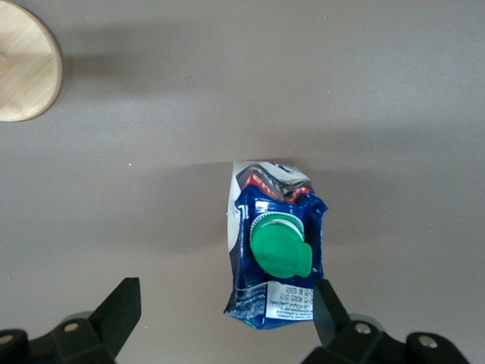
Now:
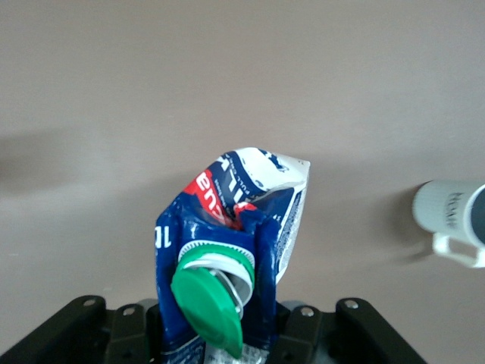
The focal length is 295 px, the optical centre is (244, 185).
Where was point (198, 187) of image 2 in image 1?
moved
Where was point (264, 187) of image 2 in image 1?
moved
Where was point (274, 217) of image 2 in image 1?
moved
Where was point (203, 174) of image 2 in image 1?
moved
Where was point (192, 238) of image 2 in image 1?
moved
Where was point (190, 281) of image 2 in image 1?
moved
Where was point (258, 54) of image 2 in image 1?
out of view
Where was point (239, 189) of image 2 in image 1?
moved
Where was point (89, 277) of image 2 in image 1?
[208, 198]
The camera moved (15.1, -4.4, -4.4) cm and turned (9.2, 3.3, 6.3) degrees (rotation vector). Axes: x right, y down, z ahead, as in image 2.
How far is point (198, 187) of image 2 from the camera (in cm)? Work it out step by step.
In image 1: it moved, so can't triangulate
Depth: about 11.9 cm
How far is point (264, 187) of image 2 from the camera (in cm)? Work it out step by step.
In image 1: it moved, so can't triangulate
Depth: about 13.0 cm
